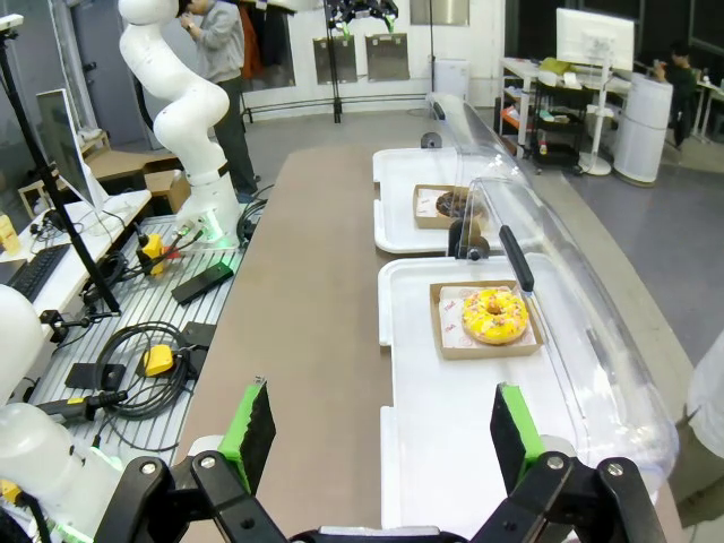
Which is further into the scene, the spot at pixel 222,485 or the spot at pixel 94,119?
Answer:
spot at pixel 94,119
Which is further into the scene, the spot at pixel 413,153 or the spot at pixel 209,463?
Answer:
spot at pixel 413,153
Which is further into the scene, the spot at pixel 111,27 or the spot at pixel 630,434?
Answer:
spot at pixel 111,27
the spot at pixel 649,66 further than 210 cm from cam
Yes or no?
Answer:
yes
Distance, the spot at pixel 413,153 to the spot at pixel 94,119? Give it in cm. Leave out the unit.
Answer:
454
